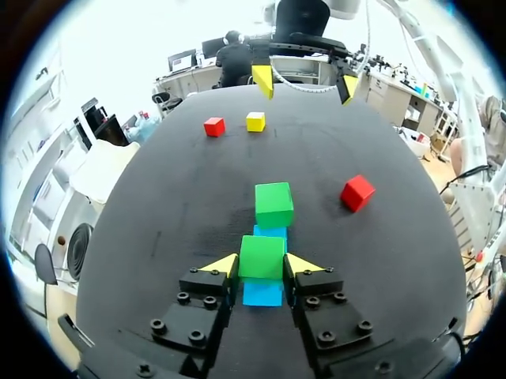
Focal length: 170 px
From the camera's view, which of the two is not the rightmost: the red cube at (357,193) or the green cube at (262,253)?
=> The green cube
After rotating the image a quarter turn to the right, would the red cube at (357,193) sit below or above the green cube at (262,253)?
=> Below
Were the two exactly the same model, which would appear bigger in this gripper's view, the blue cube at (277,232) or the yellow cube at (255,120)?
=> The blue cube
